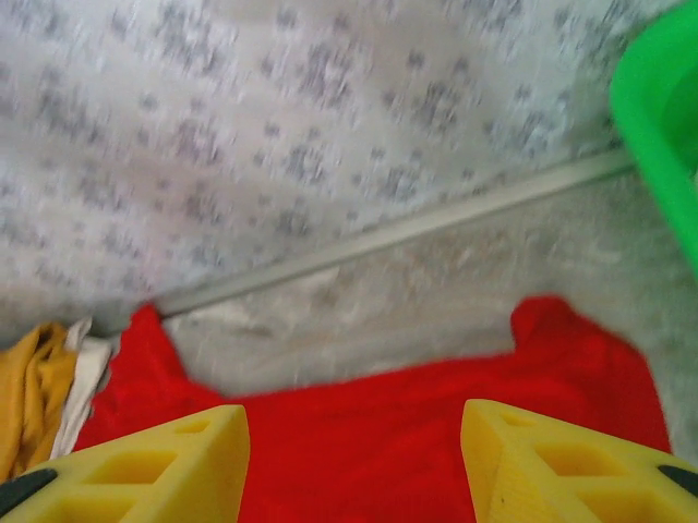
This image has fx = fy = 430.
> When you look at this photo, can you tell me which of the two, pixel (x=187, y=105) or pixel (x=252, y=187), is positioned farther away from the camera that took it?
pixel (x=252, y=187)
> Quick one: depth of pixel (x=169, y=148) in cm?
~32.9 cm
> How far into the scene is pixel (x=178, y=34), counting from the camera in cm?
~25.1 cm
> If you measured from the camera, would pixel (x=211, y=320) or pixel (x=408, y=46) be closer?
pixel (x=408, y=46)
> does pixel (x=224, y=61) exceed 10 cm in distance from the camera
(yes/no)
yes
